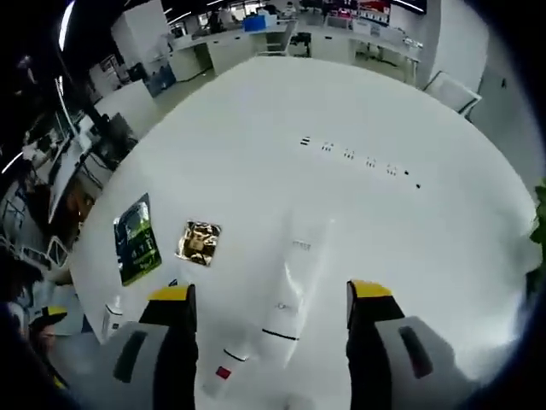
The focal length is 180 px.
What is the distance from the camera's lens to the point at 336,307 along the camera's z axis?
0.18 metres

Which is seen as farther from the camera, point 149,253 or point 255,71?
point 255,71

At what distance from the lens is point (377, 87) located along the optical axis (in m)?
0.42

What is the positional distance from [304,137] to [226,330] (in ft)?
1.12

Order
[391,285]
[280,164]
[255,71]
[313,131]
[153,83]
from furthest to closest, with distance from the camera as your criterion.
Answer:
[153,83] → [255,71] → [313,131] → [280,164] → [391,285]

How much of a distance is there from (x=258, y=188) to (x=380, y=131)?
0.957 ft

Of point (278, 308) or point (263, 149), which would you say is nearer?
point (278, 308)

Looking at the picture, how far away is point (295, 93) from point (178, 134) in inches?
12.93

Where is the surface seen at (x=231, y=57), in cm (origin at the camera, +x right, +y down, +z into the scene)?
(-56.0, -208.8, 186.7)

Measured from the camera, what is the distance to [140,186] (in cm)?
32.7

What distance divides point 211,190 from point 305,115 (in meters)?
0.26

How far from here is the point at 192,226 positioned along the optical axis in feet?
0.86

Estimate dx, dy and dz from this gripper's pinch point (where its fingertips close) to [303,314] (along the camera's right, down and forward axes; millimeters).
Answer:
(27, 76, 57)

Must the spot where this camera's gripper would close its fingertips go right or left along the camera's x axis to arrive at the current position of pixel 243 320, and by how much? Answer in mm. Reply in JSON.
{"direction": "left", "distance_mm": 46}

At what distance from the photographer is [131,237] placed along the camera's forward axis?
10.32 inches

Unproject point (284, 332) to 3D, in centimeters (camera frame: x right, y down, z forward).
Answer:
(1.6, 15.3, 17.6)

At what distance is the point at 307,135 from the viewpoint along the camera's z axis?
325 mm

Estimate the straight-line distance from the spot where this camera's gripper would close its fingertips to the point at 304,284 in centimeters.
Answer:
9.1

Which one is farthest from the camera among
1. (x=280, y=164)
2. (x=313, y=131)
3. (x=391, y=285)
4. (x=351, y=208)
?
(x=313, y=131)

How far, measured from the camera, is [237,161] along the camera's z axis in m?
0.31

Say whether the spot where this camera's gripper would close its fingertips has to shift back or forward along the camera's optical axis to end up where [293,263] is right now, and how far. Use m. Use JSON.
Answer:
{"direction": "forward", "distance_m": 0.089}

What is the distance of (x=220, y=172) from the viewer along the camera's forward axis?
1.005 feet

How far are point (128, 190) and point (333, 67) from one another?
31.53 inches

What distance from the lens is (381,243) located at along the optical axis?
0.691ft

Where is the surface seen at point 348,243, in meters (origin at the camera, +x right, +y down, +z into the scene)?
(0.102, 0.051, 0.218)

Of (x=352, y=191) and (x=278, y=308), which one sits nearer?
(x=278, y=308)

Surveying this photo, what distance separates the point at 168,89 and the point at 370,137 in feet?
12.97
